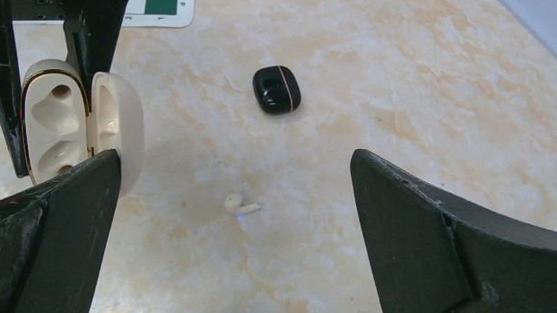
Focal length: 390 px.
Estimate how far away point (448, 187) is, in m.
0.373
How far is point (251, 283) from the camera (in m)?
0.313
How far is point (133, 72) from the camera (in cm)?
41.0
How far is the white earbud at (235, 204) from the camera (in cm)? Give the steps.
Actual size ≈ 2.7 cm
Edges: (225, 199), (251, 212)
Size in the image = √((251 - 225)² + (212 - 199)²) = 29 px
Distance from the camera = focal length · actual size / size in the image = 390 · 2.7 / 29 = 36.3 cm
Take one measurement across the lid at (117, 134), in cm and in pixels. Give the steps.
Actual size ≈ 2.1 cm
Edges: (91, 134), (143, 134)
Size in the image = 143 - 91 = 52 px
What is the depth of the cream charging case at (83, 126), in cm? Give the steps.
Actual size ≈ 4.3 cm
Edges: (22, 118), (143, 135)
Size in the image = √((143 - 22)² + (135 - 118)²) = 122 px
Distance from the camera = focal length · actual size / size in the image = 390 · 4.3 / 122 = 13.7 cm
